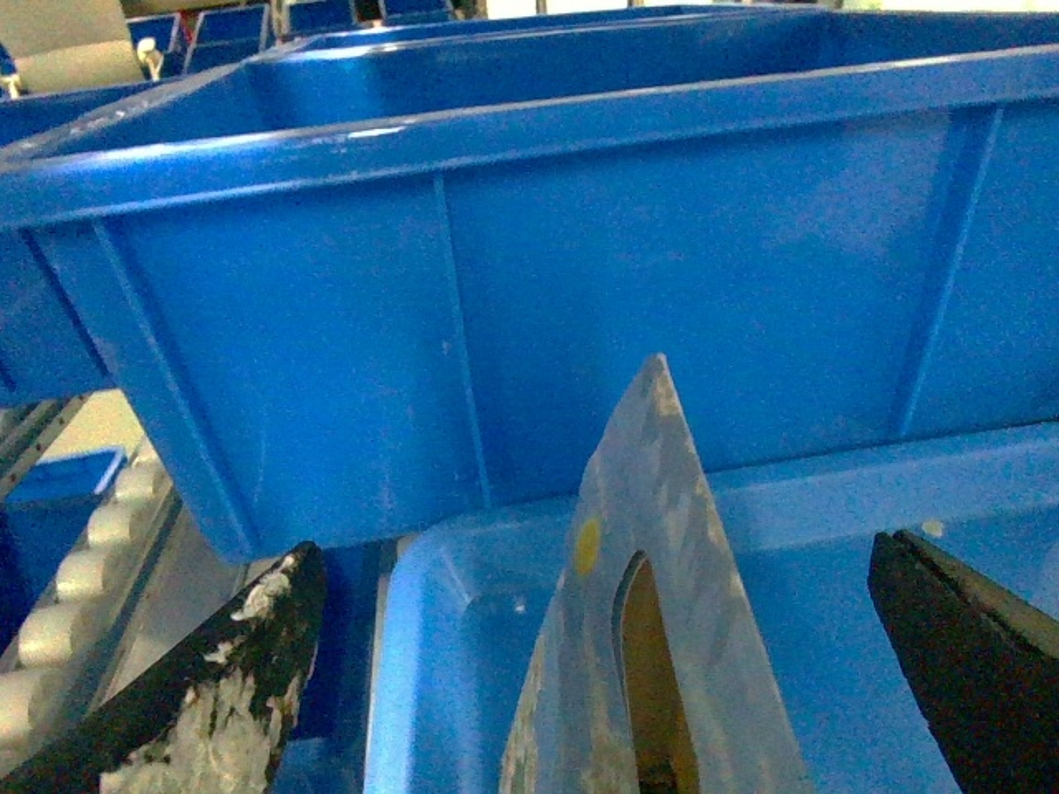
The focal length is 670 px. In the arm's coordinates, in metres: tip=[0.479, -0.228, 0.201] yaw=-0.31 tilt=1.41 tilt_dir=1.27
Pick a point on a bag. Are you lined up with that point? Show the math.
Bag: at (662, 564)
Spot straight below the gripper: (604, 722)
Error right in the picture ≈ 0.011 m
Error up in the picture ≈ 0.010 m
Picture right, in the arm's axes = (cos(yaw), sin(yaw)) = (cos(-0.31), sin(-0.31)) = (0.952, -0.305)
Picture up, in the arm's axes = (-sin(yaw), cos(yaw)) = (0.305, 0.952)
Move = error right * picture right + error up * picture up = 0.011 * (0.952, -0.305) + 0.010 * (0.305, 0.952) = (0.014, 0.006) m
New position = tip + move = (0.479, -0.228) + (0.014, 0.006) = (0.493, -0.222) m
Distance to move = sqrt(0.014^2 + 0.006^2) = 0.015 m
Lined up (within 0.02 m)? 0.015 < 0.02, so yes
